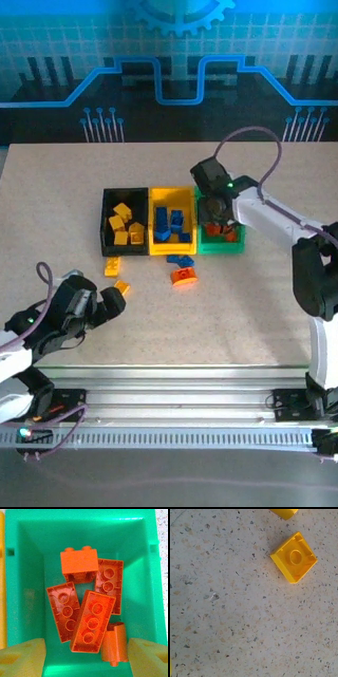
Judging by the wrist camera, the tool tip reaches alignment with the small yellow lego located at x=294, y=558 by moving up.
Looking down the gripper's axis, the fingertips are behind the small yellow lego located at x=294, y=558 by 3.4 inches.
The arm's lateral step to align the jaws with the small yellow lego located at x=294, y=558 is 0.9 inches to the right.
